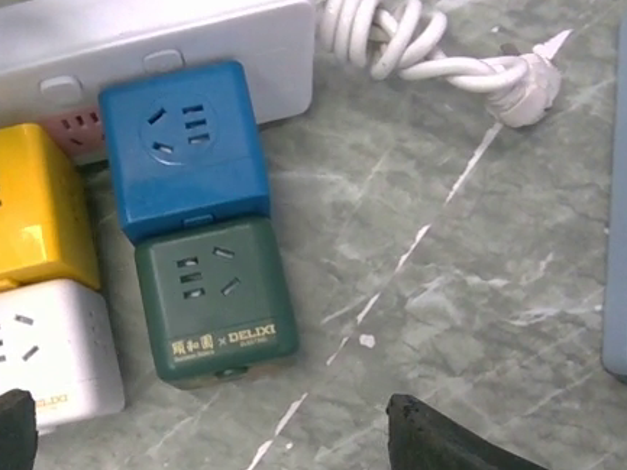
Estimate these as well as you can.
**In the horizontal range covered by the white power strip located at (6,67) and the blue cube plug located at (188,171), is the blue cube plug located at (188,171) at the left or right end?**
right

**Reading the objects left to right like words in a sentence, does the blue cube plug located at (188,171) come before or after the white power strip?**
after

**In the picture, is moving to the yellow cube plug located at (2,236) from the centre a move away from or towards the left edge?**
towards

